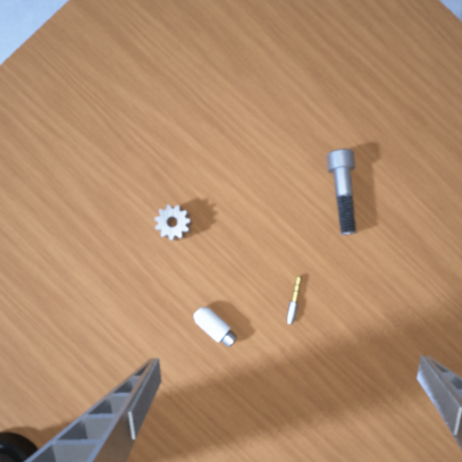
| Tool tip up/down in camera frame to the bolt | up |
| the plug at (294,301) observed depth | 15.2 in |
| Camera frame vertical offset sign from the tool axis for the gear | up |
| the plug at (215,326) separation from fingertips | 9.6 in |
